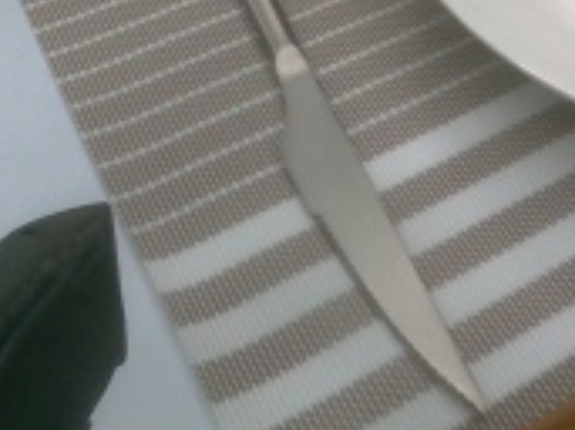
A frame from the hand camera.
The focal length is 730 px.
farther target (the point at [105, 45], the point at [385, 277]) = point at [105, 45]
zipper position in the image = not in the image
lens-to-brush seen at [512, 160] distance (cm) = not in frame
